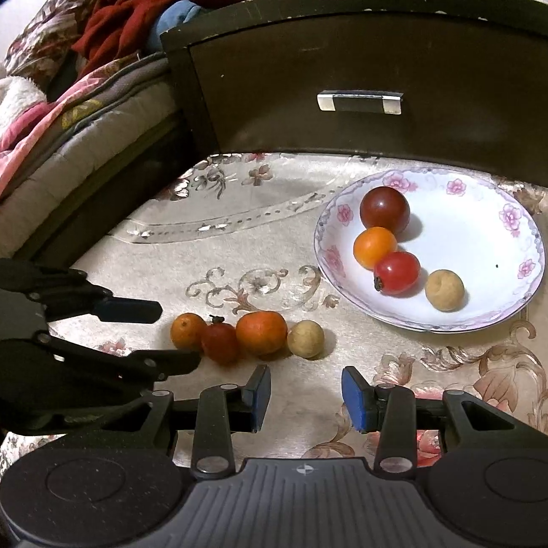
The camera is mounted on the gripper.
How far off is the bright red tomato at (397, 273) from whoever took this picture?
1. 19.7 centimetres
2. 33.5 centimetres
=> 1
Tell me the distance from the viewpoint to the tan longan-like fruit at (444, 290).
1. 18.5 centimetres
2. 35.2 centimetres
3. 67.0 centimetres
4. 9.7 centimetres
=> 1
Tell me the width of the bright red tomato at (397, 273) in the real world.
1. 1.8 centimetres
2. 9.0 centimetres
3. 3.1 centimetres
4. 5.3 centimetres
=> 3
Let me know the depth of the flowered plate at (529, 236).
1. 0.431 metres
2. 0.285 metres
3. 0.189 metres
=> 3
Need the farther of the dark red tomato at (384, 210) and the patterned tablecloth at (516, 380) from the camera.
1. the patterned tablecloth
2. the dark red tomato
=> 2
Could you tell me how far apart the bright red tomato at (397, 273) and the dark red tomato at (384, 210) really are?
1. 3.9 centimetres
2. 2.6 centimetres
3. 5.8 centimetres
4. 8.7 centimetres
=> 3
